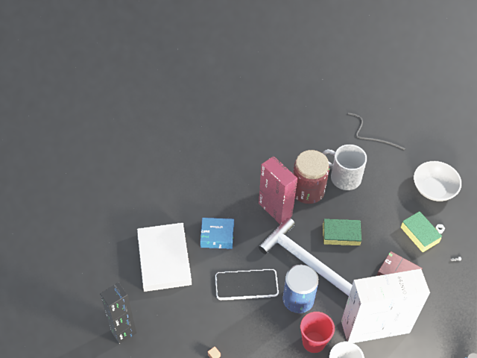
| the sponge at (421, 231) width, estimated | 0.06 m |
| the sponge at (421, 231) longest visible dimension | 0.09 m |
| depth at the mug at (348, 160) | 2.00 m |
